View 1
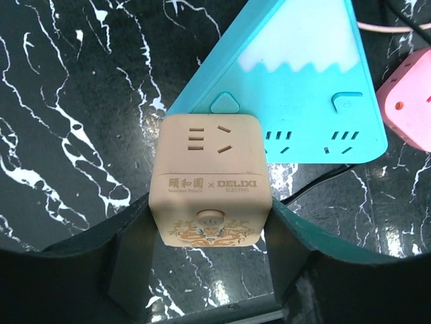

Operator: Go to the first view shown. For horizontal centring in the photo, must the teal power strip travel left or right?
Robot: Left.
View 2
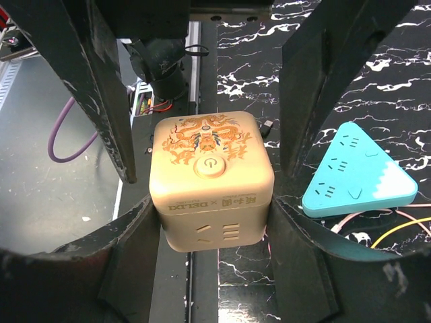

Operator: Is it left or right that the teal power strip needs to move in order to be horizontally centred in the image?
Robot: Left.
